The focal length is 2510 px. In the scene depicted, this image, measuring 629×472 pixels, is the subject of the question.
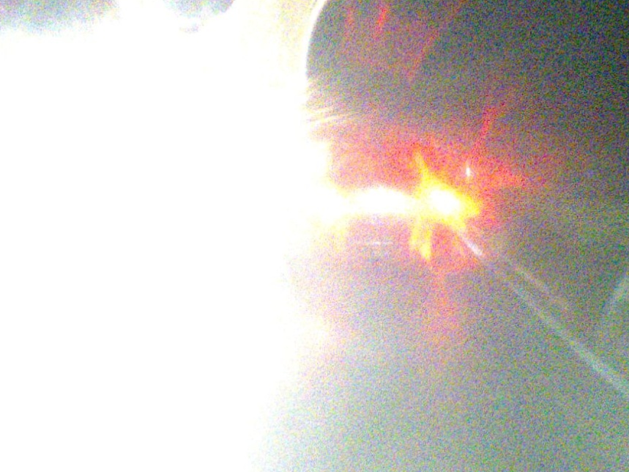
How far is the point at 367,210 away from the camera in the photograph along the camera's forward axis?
31.1m

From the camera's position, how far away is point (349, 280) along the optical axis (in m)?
31.1

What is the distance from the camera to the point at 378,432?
1349 centimetres

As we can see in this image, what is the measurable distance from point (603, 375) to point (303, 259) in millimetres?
14258

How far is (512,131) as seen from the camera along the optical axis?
31.0 m

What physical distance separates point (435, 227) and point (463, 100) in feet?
5.27

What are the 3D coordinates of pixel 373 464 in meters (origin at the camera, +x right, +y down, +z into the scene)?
(0.29, 1.12, 12.40)

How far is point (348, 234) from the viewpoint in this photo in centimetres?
3111

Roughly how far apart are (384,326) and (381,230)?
1182 mm

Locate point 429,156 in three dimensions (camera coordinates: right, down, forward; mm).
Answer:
(1430, -980, 31093)

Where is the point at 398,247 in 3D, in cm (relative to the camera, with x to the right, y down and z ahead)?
(104, 14, 3109)

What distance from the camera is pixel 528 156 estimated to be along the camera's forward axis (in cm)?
3102

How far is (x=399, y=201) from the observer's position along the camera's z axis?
1224 inches

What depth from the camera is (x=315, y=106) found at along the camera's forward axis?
30.9m

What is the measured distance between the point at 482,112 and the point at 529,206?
51.6 inches

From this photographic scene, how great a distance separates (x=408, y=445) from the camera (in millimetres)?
12692

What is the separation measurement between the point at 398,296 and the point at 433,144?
1.92 m
